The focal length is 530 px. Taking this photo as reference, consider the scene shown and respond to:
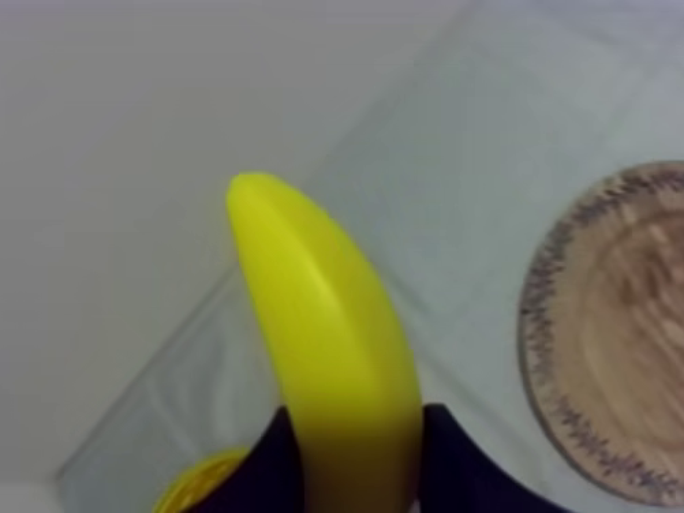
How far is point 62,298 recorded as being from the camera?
19.11 inches

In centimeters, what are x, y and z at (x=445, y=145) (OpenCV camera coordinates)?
(11.3, -12.2, 56.2)

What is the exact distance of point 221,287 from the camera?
619mm

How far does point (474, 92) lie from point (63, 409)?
62.2cm

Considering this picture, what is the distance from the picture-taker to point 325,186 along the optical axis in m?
0.605

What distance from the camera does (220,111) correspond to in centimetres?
48.5

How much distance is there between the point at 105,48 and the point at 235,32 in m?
0.121

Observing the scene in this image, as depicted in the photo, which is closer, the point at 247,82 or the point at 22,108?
the point at 22,108

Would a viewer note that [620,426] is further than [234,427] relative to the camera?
No

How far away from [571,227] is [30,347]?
572 millimetres

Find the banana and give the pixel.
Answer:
[326,341]

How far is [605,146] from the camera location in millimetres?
491

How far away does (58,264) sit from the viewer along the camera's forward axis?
463 mm

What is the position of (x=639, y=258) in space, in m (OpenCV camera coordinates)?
(0.282, 0.001, 0.445)

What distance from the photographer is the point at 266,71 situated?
490 mm

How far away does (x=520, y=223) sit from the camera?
50.9 centimetres

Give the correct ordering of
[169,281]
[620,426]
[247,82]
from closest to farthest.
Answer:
[620,426] → [247,82] → [169,281]

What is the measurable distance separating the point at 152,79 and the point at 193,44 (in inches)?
1.88
